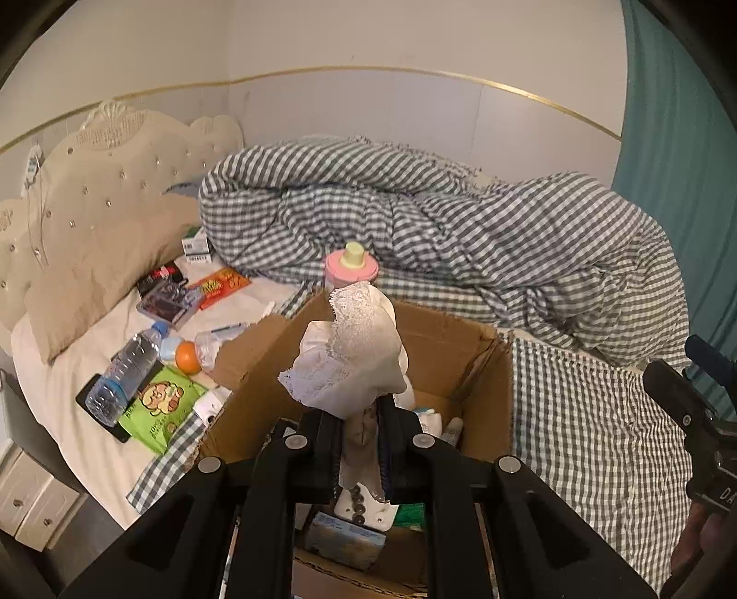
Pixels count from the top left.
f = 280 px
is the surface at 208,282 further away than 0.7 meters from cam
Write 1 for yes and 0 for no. 0
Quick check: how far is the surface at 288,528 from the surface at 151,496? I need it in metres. 0.369
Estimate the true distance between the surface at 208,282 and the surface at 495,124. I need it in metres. 1.257
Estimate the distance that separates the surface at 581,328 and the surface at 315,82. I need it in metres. 1.477
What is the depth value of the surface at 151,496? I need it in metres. 0.237
